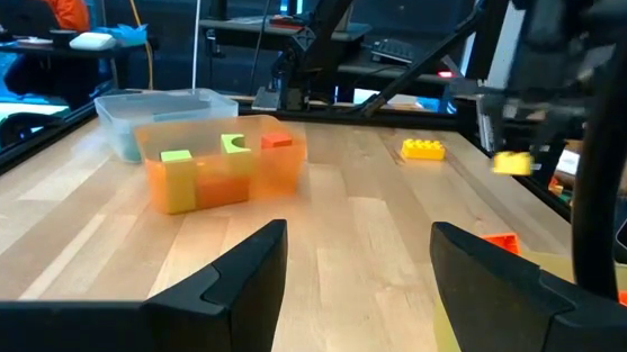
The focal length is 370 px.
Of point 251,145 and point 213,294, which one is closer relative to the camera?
point 213,294

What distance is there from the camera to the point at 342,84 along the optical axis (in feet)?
3.433

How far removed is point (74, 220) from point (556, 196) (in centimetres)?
60.7

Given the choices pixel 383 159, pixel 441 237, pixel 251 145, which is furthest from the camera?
pixel 383 159

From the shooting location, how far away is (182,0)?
2.839 meters

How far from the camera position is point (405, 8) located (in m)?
3.315

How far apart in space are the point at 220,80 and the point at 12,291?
3.337 ft

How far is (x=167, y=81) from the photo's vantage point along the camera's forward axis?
3060 millimetres

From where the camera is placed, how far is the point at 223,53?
117.3cm

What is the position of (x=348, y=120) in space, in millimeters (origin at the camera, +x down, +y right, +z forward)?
(-114, 72, 752)

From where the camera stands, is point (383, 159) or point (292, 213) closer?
point (292, 213)

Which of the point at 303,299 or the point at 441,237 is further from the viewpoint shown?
the point at 303,299

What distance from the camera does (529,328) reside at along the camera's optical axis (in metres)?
0.063

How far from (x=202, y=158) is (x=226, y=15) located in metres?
0.915

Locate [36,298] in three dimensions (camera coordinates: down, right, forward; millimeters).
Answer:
(96, -216, 284)

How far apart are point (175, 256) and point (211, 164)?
0.108m

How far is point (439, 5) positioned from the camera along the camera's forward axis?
3.299 m

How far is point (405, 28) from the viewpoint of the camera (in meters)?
3.380

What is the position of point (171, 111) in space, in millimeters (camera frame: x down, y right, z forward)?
(-111, -246, 634)

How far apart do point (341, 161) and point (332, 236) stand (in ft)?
0.684

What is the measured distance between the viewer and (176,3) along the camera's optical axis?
2843 mm

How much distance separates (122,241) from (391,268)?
10.32 inches

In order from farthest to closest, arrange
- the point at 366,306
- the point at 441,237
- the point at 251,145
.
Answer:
1. the point at 251,145
2. the point at 366,306
3. the point at 441,237
